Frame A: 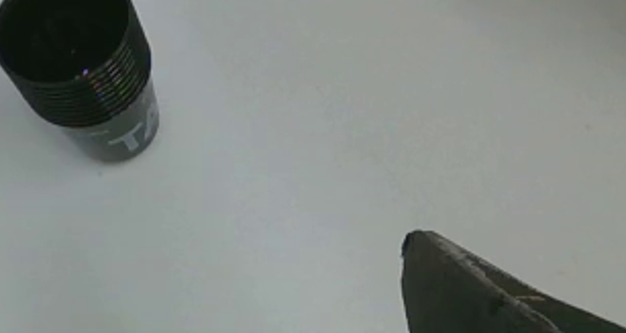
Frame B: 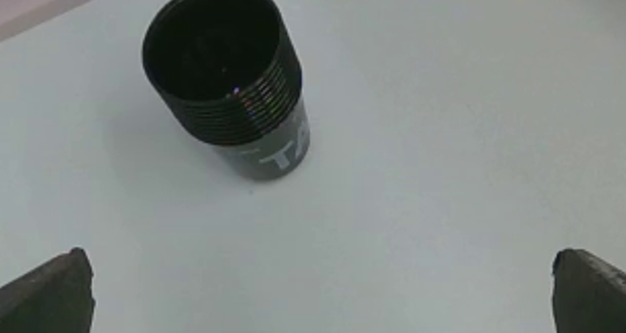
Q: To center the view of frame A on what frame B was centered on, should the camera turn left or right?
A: left
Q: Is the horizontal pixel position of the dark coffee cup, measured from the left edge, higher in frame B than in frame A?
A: yes
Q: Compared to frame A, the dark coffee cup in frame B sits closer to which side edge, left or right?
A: right
